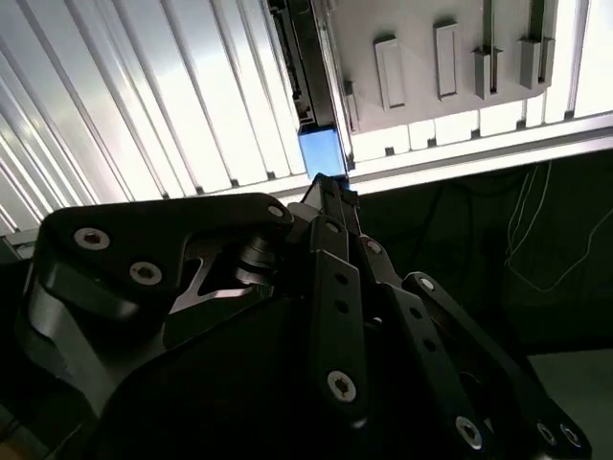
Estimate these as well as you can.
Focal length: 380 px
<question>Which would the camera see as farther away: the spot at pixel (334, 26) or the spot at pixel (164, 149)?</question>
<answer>The spot at pixel (164, 149)</answer>
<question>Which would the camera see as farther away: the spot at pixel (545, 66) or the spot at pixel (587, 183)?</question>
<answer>The spot at pixel (587, 183)</answer>
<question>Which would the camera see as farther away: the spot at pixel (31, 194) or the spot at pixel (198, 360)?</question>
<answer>The spot at pixel (31, 194)</answer>
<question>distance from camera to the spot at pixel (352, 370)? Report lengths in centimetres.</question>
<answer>6.8 cm</answer>
